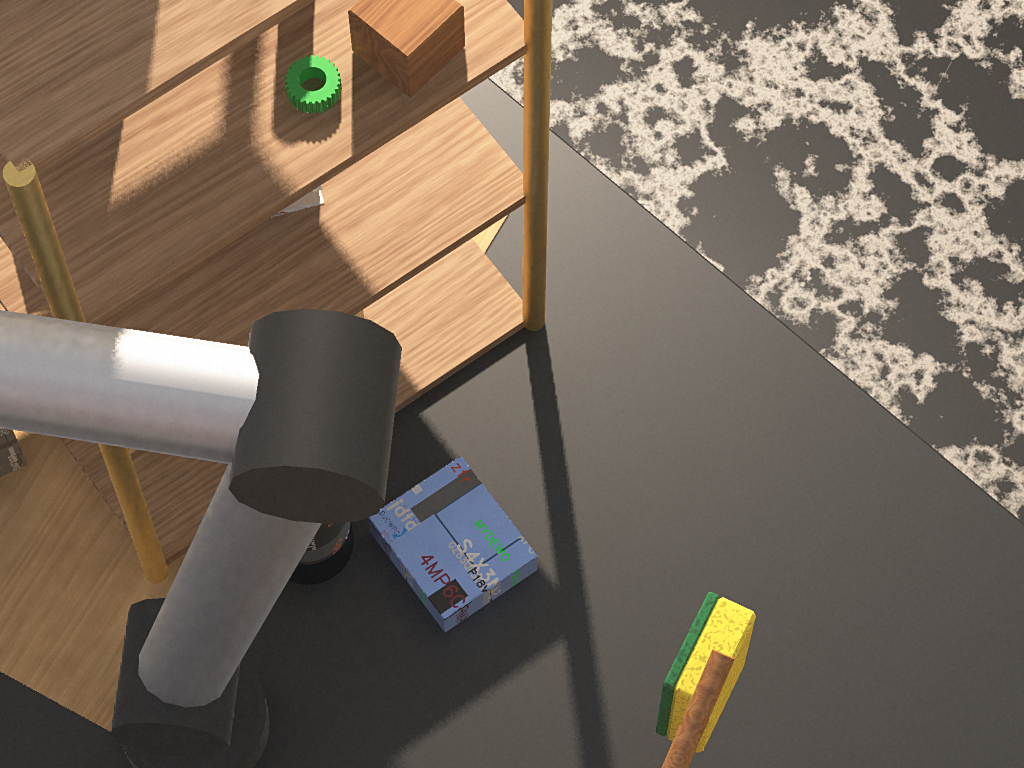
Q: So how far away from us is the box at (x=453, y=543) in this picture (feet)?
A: 6.2 ft
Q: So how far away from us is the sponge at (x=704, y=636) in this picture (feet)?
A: 4.7 ft
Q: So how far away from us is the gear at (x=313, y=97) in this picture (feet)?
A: 5.2 ft
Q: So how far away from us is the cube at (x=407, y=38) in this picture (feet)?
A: 5.2 ft
